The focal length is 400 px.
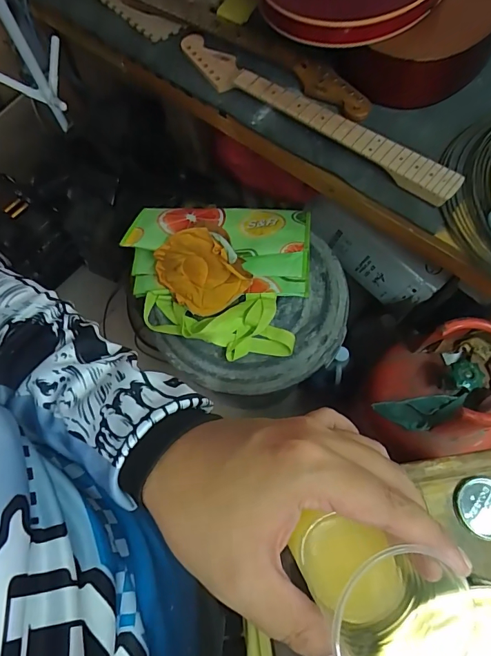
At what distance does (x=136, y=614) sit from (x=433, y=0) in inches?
36.45

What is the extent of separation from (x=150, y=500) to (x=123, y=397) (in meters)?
0.053

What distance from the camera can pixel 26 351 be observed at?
245 mm

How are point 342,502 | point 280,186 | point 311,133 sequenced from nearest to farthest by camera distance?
point 342,502, point 311,133, point 280,186

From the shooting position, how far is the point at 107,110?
108.3 cm

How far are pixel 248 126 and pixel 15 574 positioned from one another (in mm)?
804

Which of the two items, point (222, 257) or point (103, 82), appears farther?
point (103, 82)

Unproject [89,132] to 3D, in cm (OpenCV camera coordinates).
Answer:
(-44.7, -55.7, 115.6)

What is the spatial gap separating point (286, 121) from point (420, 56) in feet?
0.793

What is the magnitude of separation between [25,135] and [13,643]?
148.4 cm

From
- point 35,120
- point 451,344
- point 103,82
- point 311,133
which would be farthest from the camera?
point 35,120

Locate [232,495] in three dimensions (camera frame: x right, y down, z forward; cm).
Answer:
(-0.6, 7.1, 17.1)

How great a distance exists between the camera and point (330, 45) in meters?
0.716

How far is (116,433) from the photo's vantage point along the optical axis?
20.1 centimetres

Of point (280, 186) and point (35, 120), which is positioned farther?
point (35, 120)

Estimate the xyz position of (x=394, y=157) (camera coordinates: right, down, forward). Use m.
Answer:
(0.253, -0.289, 0.688)

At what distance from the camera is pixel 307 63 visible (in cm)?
77.1

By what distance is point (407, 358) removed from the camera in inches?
34.88

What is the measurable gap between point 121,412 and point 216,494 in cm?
6.7

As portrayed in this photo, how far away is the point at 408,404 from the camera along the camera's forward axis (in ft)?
2.726

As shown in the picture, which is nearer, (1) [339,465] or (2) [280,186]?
(1) [339,465]

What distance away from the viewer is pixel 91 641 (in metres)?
0.197

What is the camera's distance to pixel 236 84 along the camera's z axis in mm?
798
